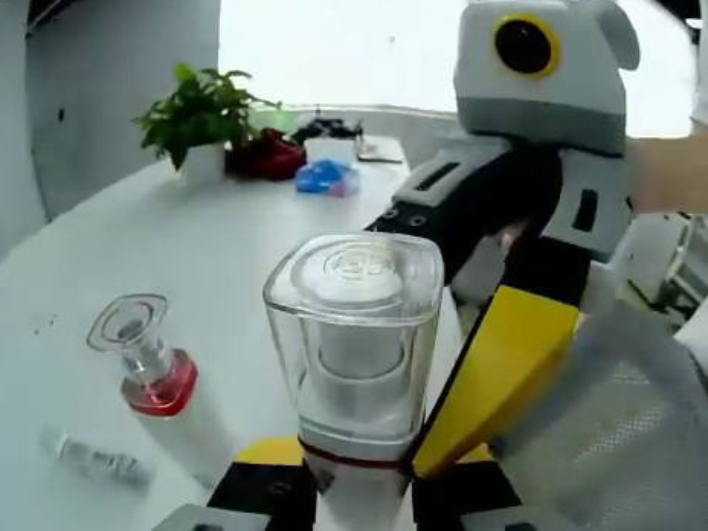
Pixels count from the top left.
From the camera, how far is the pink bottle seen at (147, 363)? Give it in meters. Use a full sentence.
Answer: The pink bottle seen at (147, 363) lies at roughly 0.118 metres from the camera.
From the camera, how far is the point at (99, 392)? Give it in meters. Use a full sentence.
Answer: The point at (99, 392) lies at roughly 0.248 metres from the camera.
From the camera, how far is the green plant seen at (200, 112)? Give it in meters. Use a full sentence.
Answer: The green plant seen at (200, 112) lies at roughly 0.720 metres from the camera.
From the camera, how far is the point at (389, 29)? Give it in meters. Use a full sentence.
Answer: The point at (389, 29) lies at roughly 1.744 metres from the camera.
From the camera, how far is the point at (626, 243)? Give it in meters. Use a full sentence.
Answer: The point at (626, 243) lies at roughly 0.071 metres from the camera.
